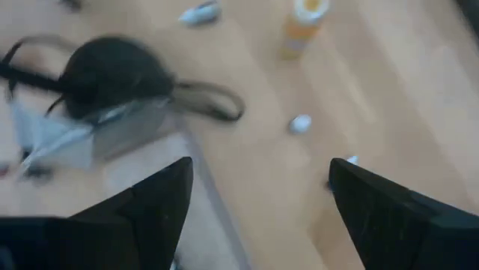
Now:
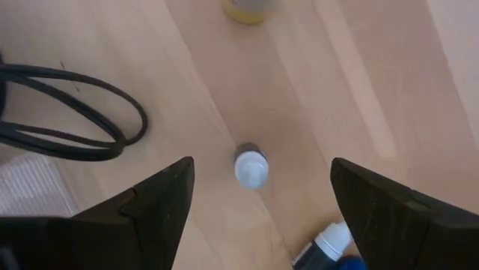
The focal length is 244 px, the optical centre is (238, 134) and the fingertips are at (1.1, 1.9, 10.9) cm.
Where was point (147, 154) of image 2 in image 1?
[241, 127]
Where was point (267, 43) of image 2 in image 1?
[300, 69]
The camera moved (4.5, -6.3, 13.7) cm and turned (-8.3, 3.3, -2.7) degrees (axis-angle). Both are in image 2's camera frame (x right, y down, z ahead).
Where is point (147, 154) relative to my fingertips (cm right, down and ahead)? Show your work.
Match in image 1: (241, 127)
Lens distortion: small
Without the rotation = (241, 127) rotated by (8.3, -3.3, 2.7) degrees = (228, 91)
Shift in x = 228 - 147 = 81 px
Pixels from centre = 228 - 238 = -10 px
Depth = (focal length * move right - pixels from centre * move ahead) / shift = (244 * 4.5 - (-10) * 13.7) / 81 = (1098 - (-137)) / 81 = 1235 / 81 = 15.2 cm
Right of the camera = (x - centre x) * depth / focal length = (147 - 238) * 15.2 / 244 = -5.7 cm
Down from the camera = (y - centre y) * depth / focal length = (154 - 134) * 15.2 / 244 = 1.2 cm
From the fingertips = (right, down, depth) - fingertips = (-5.7, 1.2, 15.2) - (1.1, 1.9, 10.9) = (-6.8, -0.7, 4.3) cm
Between the fingers? no
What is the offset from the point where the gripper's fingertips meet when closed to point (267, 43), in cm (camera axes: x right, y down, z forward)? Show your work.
Match in image 1: (300, 69)
Lens distortion: small
Without the rotation = (300, 69) rotated by (8.3, -3.3, 2.7) degrees = (292, 33)
Shift in x = 292 - 267 = 25 px
Pixels from centre = 292 - 238 = 54 px
Depth = (focal length * move right - pixels from centre * move ahead) / shift = (244 * 4.5 - 54 * 13.7) / 25 = (1098 - 739.8) / 25 = 358.2 / 25 = 14.3 cm
Right of the camera = (x - centre x) * depth / focal length = (267 - 238) * 14.3 / 244 = 1.7 cm
Down from the camera = (y - centre y) * depth / focal length = (43 - 134) * 14.3 / 244 = -5.3 cm
From the fingertips = (right, down, depth) - fingertips = (1.7, -5.3, 14.3) - (1.1, 1.9, 10.9) = (0.6, -7.2, 3.4) cm
Between the fingers? no
